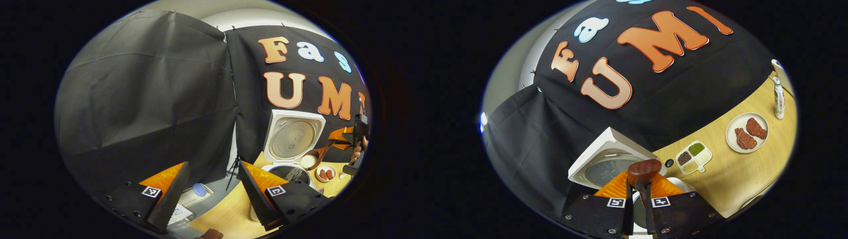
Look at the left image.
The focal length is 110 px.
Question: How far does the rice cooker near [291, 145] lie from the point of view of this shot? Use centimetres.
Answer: About 32.2 centimetres.

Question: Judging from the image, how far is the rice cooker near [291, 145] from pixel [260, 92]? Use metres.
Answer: Approximately 0.643 metres.

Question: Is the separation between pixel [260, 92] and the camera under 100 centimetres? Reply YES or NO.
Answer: YES

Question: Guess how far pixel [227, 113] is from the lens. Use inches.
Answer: Depth: 35.7 inches.

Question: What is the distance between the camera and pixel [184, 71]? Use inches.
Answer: 19.6 inches or so.

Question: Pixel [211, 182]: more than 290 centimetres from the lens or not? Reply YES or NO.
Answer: NO

